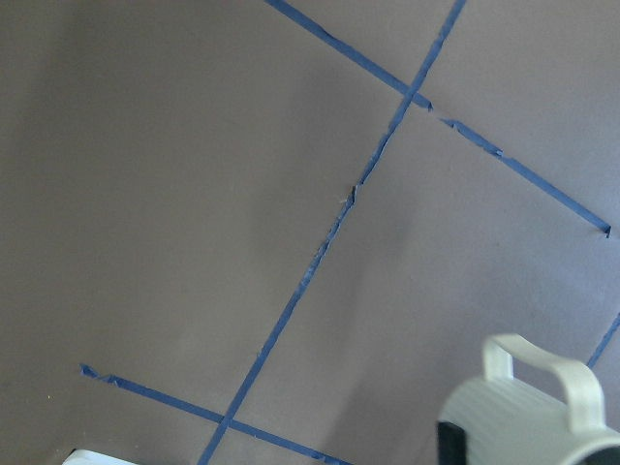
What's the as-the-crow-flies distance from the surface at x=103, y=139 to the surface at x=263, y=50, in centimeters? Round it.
~17 centimeters.
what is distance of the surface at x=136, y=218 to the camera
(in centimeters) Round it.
~43 centimeters.
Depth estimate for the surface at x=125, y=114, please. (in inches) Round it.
~16 inches.
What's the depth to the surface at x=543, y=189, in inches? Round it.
~20 inches.
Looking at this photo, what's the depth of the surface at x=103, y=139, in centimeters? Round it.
~41 centimeters.
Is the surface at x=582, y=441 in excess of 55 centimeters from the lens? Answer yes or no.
No.
